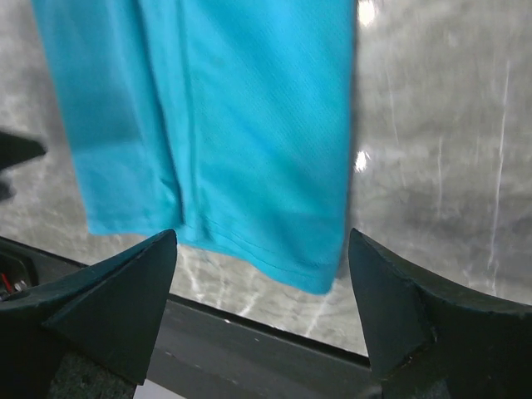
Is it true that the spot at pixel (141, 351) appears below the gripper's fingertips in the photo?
Yes.
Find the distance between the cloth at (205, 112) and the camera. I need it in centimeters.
Depth: 18.8 centimeters.
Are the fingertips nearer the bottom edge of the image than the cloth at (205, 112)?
Yes.
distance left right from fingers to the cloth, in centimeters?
My estimate is 3.4 centimeters to the left.
